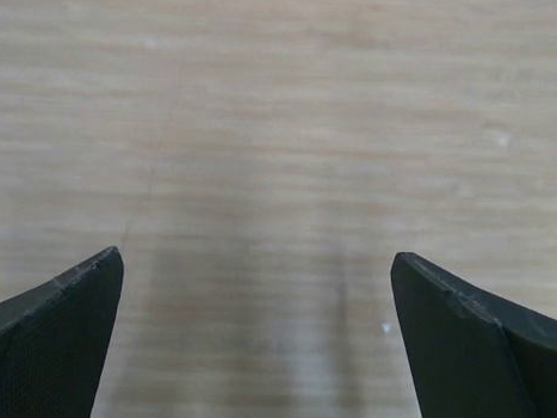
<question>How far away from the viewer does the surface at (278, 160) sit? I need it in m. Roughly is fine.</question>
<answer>0.19 m.</answer>
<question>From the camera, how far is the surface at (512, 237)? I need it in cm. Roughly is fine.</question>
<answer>19 cm.</answer>
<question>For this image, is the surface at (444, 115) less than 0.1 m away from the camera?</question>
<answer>No.</answer>
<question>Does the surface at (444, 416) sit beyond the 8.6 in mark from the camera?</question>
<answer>No.</answer>
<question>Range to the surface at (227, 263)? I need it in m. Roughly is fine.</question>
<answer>0.18 m.</answer>
